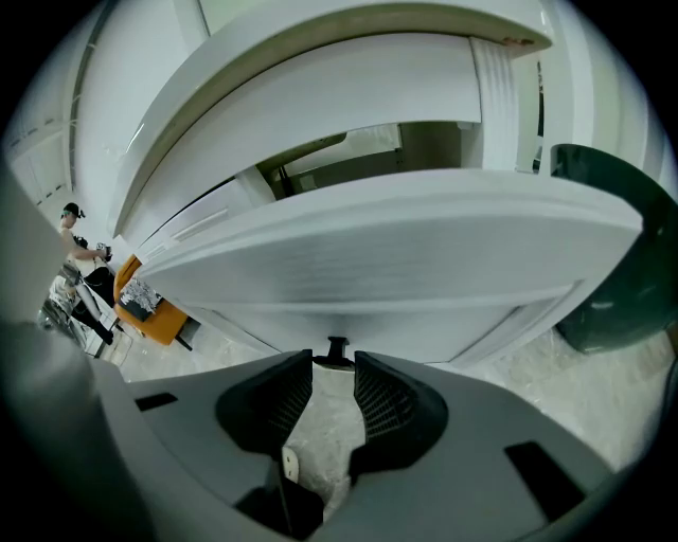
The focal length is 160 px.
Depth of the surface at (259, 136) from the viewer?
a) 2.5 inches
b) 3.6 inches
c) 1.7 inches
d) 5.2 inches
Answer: d
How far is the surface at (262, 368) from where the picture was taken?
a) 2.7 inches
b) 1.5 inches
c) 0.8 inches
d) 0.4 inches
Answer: a
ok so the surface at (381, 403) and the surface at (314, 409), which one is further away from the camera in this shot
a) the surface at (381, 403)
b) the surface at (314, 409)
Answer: b
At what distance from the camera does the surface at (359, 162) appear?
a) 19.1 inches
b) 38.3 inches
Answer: a
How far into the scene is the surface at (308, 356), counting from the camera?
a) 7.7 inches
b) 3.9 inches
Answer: b
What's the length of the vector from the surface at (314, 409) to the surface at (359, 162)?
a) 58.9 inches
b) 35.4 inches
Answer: b
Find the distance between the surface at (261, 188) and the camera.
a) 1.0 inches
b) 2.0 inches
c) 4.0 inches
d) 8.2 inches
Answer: d
